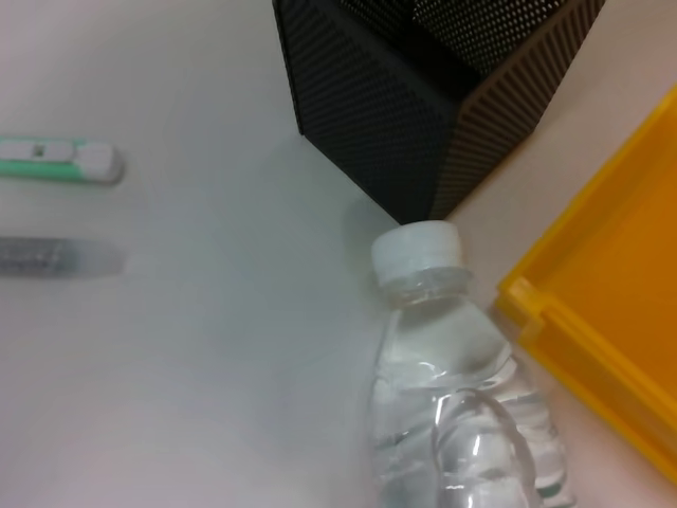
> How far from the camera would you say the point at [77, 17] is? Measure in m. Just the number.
0.295
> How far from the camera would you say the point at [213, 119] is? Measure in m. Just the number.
0.278
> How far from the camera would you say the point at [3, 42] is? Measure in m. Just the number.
0.291
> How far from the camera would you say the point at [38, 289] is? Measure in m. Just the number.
0.255
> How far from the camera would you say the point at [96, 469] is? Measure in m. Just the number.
0.235
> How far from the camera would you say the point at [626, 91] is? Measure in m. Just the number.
0.280
